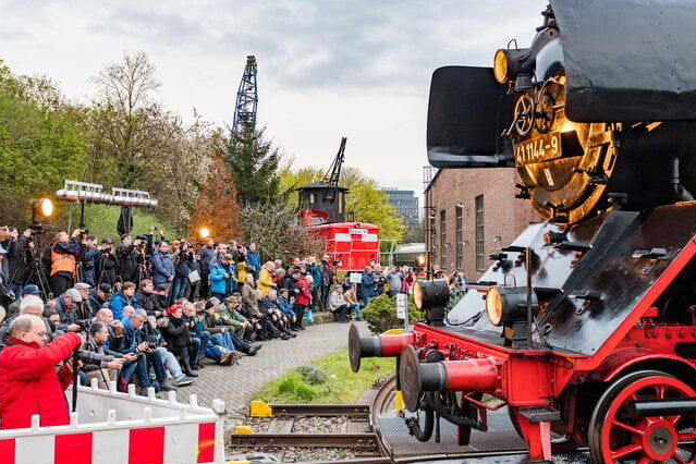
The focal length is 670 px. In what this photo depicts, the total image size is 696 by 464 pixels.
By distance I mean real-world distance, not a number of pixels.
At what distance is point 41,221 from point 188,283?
547 centimetres

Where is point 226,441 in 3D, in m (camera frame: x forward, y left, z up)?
(6.49, 1.17, -2.00)

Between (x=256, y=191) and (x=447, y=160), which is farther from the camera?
(x=256, y=191)

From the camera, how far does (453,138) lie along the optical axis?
6.64 metres

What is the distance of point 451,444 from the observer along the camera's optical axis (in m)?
6.06

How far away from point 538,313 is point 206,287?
412 inches

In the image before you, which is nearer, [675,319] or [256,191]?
[675,319]

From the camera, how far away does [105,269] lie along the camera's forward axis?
1076cm

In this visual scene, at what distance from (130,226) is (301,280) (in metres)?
7.82

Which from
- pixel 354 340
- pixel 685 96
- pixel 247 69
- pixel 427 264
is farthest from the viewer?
pixel 247 69

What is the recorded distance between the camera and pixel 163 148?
96.8 ft

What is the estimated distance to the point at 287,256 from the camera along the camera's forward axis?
23.0 metres

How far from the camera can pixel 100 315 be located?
7.49 metres

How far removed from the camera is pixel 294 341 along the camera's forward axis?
47.0ft

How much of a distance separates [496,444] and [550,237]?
195 centimetres

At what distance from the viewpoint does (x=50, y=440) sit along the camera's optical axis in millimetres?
3020

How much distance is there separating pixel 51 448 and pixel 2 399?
1306 mm

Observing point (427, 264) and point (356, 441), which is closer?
point (356, 441)

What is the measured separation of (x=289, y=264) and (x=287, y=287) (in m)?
6.19

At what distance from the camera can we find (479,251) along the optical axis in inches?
1096

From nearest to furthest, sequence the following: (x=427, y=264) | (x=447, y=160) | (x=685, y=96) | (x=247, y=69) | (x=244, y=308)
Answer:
(x=685, y=96) < (x=447, y=160) < (x=427, y=264) < (x=244, y=308) < (x=247, y=69)

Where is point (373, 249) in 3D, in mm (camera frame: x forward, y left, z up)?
(29287, -1086, -771)

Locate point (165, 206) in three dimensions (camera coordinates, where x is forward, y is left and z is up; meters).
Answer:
(29.99, 8.21, 1.16)
